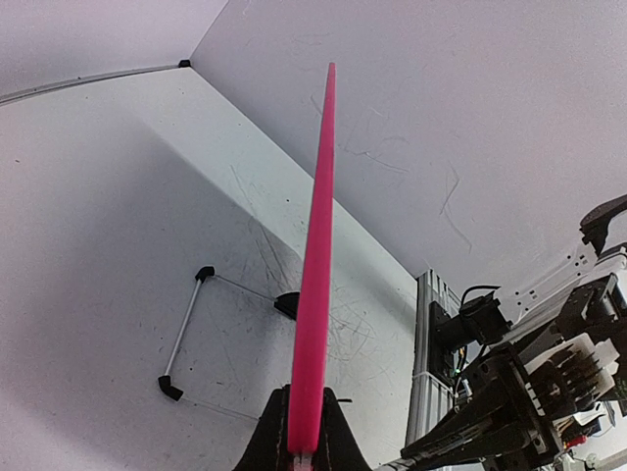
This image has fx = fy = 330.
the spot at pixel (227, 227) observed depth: 43.6 cm.
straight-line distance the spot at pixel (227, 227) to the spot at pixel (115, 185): 15.7 cm.
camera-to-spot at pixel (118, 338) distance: 25.4 cm.
